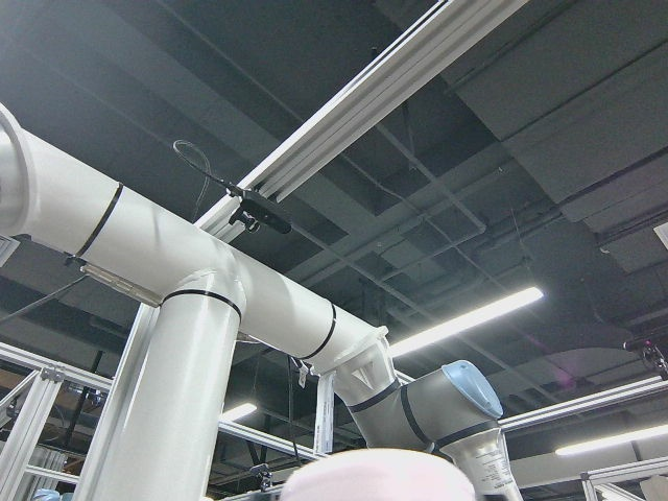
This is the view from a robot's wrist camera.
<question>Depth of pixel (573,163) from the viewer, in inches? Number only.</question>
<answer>117.7</answer>
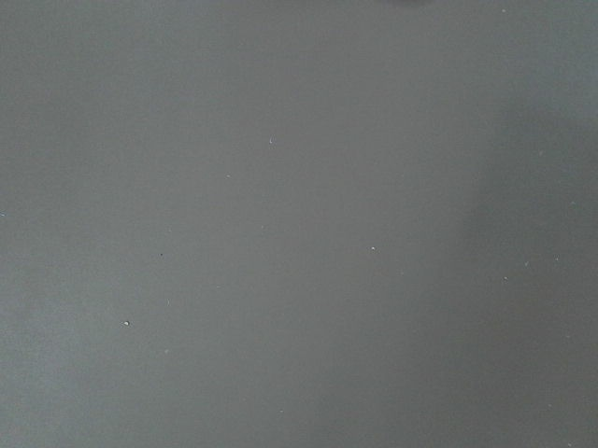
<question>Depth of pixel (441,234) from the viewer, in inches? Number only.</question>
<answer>13.4</answer>
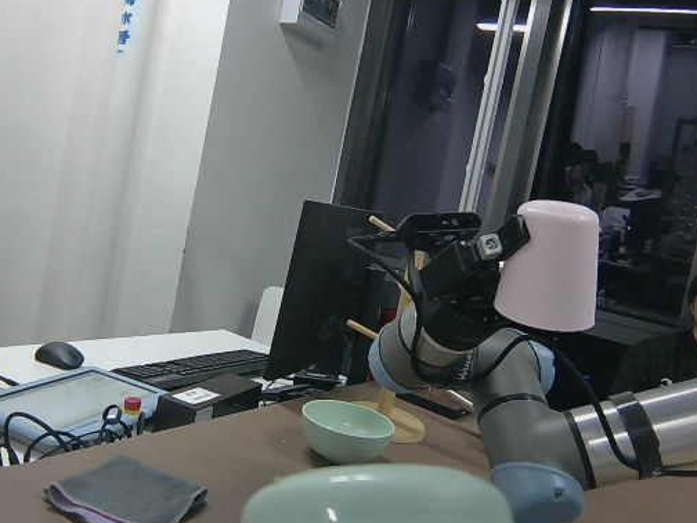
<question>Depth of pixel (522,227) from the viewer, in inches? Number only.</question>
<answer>18.7</answer>
